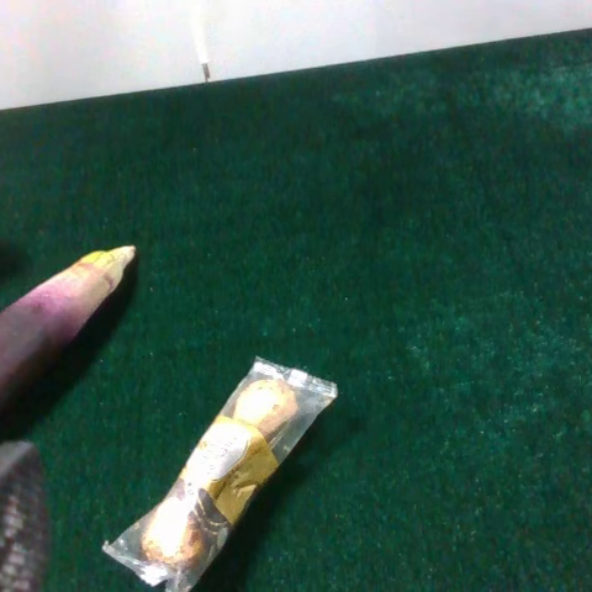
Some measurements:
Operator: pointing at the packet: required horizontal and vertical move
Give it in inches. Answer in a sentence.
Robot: Move 2.6 inches to the left and 6.7 inches down.
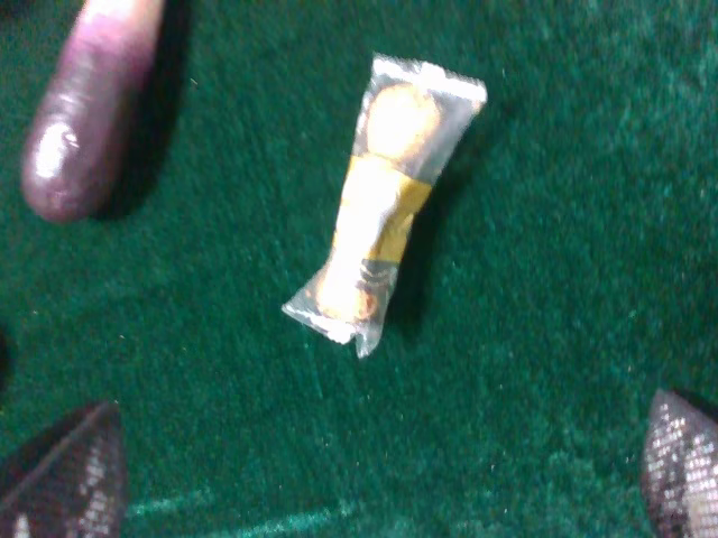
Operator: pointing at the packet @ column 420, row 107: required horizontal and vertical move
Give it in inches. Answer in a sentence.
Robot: Move 1.0 inches to the right and 1.0 inches up.
